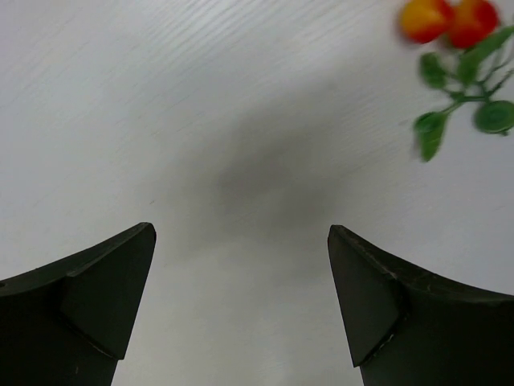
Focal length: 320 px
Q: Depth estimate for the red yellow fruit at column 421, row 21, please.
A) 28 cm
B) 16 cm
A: B)
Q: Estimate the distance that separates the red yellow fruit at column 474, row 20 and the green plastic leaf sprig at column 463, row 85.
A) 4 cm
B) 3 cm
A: A)
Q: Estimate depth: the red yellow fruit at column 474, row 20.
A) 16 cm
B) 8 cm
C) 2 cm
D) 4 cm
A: A)
